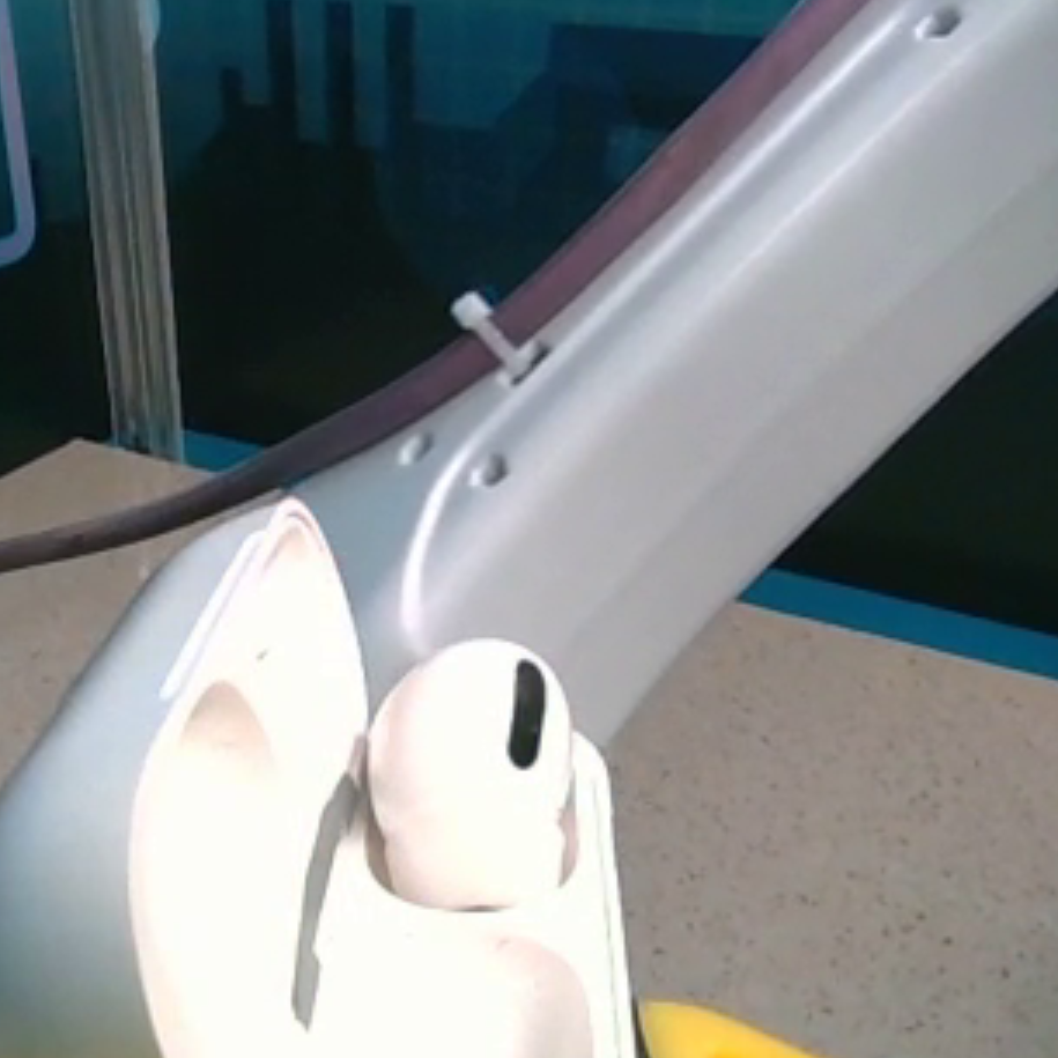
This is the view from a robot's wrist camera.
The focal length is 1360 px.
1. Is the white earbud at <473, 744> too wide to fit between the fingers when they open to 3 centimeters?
No.
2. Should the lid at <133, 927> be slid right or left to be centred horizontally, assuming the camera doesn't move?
right
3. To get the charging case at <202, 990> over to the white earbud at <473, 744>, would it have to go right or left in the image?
right
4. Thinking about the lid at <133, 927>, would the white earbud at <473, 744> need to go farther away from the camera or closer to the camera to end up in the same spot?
closer
